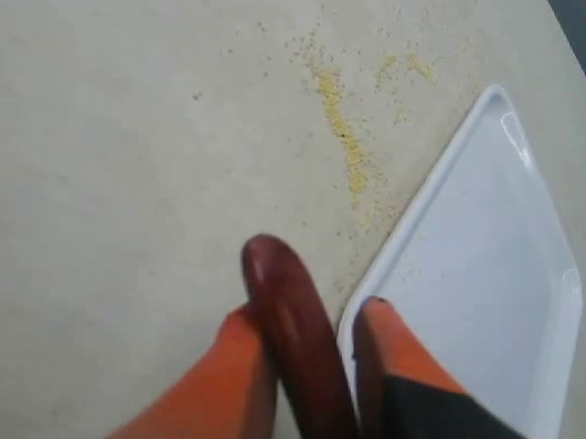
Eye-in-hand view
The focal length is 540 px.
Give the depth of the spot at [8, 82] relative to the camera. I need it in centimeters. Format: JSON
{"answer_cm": 13.8}
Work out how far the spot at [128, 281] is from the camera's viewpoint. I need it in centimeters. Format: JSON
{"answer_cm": 15.5}
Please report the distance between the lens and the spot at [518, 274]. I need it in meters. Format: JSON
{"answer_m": 0.353}
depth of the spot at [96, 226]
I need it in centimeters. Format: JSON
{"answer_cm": 15.0}
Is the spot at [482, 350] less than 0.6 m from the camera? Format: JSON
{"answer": true}
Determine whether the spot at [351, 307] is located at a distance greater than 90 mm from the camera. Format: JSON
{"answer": true}
